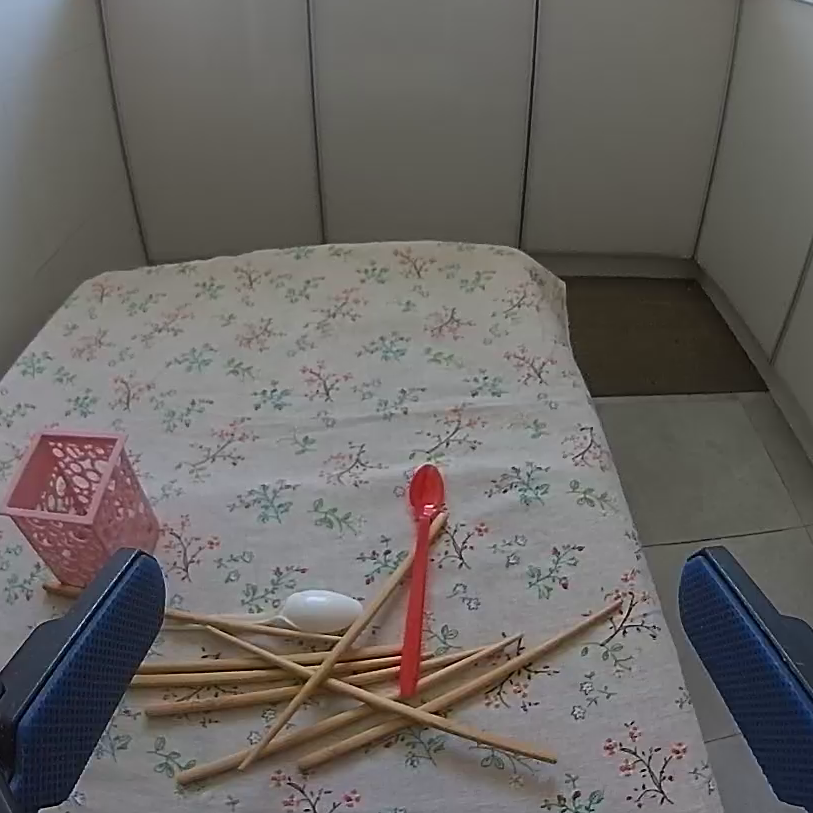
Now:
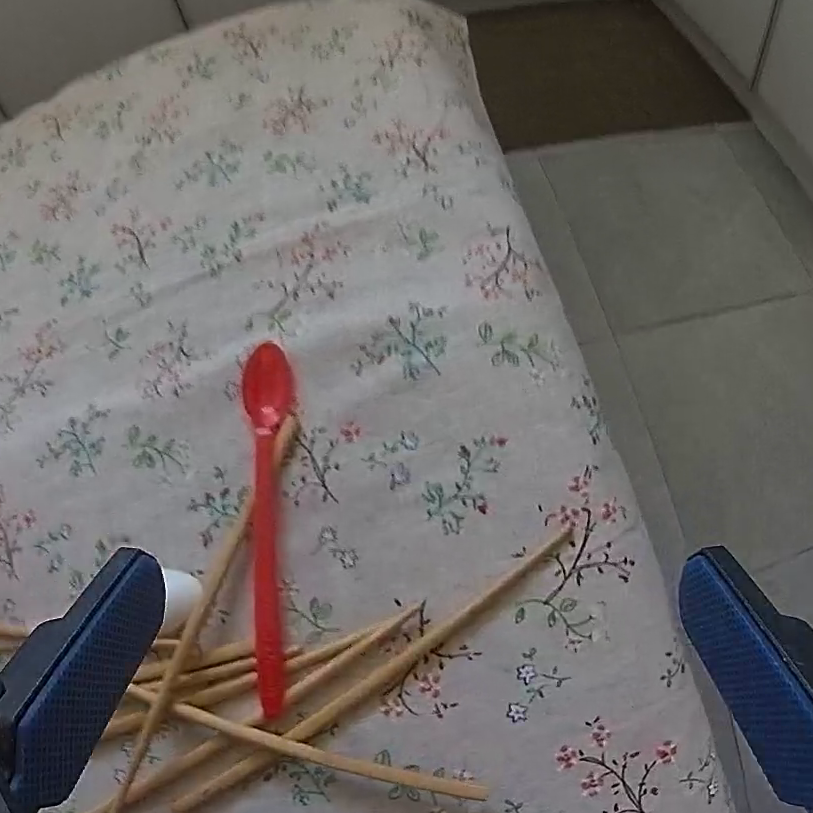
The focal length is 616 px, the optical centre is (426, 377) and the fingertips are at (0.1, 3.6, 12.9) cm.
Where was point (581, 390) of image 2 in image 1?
[630, 529]
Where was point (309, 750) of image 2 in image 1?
[436, 718]
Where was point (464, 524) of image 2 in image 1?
[552, 593]
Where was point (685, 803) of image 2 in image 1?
[692, 790]
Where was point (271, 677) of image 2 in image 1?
[410, 670]
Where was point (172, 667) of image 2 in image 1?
[331, 656]
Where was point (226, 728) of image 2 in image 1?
[372, 699]
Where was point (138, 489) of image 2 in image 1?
[316, 540]
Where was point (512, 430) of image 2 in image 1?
[587, 543]
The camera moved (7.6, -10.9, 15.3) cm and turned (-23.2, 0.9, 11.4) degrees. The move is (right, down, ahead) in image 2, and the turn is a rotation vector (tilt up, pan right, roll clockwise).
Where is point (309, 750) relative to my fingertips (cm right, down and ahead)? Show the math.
In image 1: (436, 718)
Lens distortion: large, but it has little effect on this depth
With the camera's turn undone = (436, 718) rotated by (23.2, -0.9, -11.4) degrees = (462, 434)
Disparity in y = 434 - 750 = -316 px
Pixels from centre = 434 - 377 = 57 px
Depth = (focal length * move down - pixels from centre * move ahead) / disparity = (616 * (-10.9) - 57 * 15.3) / (-316) = (-6714.4 - 872.1) / (-316) = -7586.5 / (-316) = 24.0 cm
Right of the camera: about -5.4 cm
Down from the camera: about 17.1 cm
From the fingertips = (right, down, depth) - fingertips = (-5.4, 17.1, 24.0) - (0.1, 3.6, 12.9) = (-5.5, 13.5, 11.1) cm
Is that point where the fingertips would close? no
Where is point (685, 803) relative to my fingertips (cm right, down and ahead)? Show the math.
In image 1: (692, 790)
Lens distortion: large, but it has little effect on this depth
With the camera's turn undone = (692, 790) rotated by (23.2, -0.9, -11.4) degrees = (686, 445)
Disparity in y = 445 - 803 = -358 px
Pixels from centre = 445 - 377 = 68 px
Depth = (focal length * move down - pixels from centre * move ahead) / disparity = (616 * (-10.9) - 68 * 15.3) / (-358) = (-6714.4 - 1040.4) / (-358) = -7754.8 / (-358) = 21.7 cm
Right of the camera: about 12.1 cm
Down from the camera: about 19.9 cm
From the fingertips = (right, down, depth) - fingertips = (12.1, 19.9, 21.7) - (0.1, 3.6, 12.9) = (12.0, 16.3, 8.8) cm
Is that point where the fingertips would close? no
